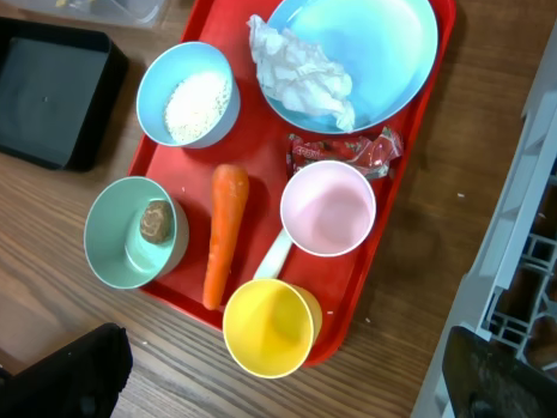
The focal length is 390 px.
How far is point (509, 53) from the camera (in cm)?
36.6
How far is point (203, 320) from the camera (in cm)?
40.1
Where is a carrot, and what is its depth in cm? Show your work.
Position in the image: (229, 177)
Opposite edges: (221, 300), (232, 165)
Size in the image = √((232 - 221)² + (300 - 165)²) = 135 px
Physical size ≈ 13.9 cm
Distance from the camera = focal length × physical size / size in the image = 390 × 13.9 / 135 = 40.2 cm
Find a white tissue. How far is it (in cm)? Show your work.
Position in the image: (303, 80)
Opposite edges: (285, 106), (317, 44)
Size in the image = √((317 - 285)² + (106 - 44)²) = 70 px
Physical size ≈ 6.9 cm
Distance from the camera = focal length × physical size / size in the image = 390 × 6.9 / 70 = 38.4 cm
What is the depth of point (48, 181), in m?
0.522
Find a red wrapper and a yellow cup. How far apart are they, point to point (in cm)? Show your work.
Red wrapper: at (367, 153), depth ≈ 35.7 cm
Yellow cup: at (271, 320), depth ≈ 37.4 cm
Gap in the image plane ≈ 18.1 cm
Depth gap = 37.4 - 35.7 = 1.7 cm
Distance = √(gap in the image plane² + depth gap²) = √(18.1² + 1.7²) = 18.2 cm
